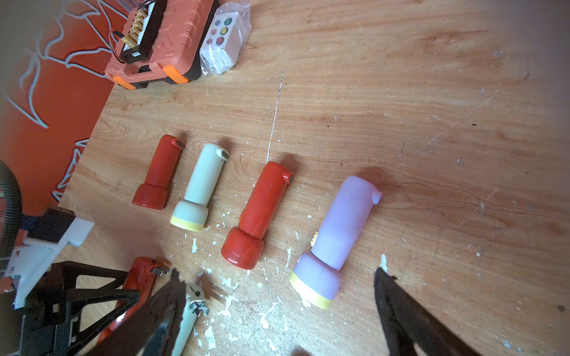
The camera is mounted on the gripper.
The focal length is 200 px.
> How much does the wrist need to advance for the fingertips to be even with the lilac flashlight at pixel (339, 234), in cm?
Looks like 8.9 centimetres.
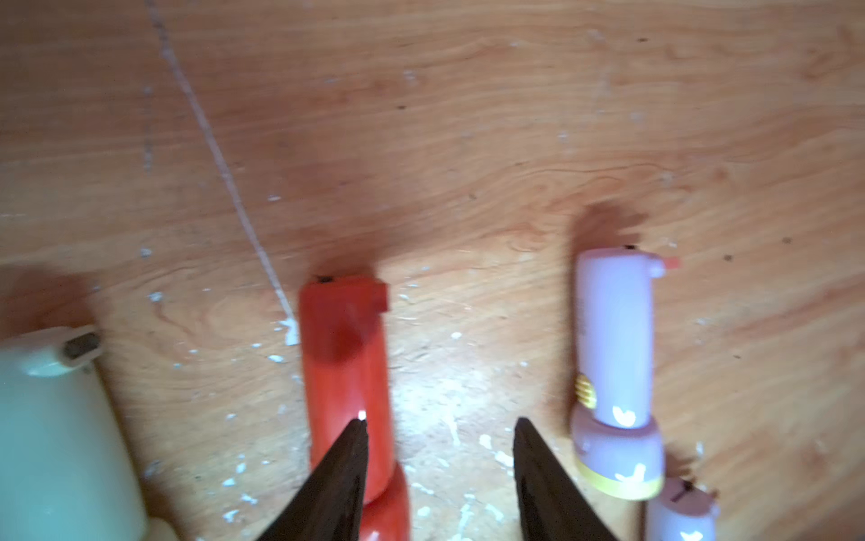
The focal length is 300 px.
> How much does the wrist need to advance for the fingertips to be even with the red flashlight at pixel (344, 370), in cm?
Looks like 3.0 centimetres.
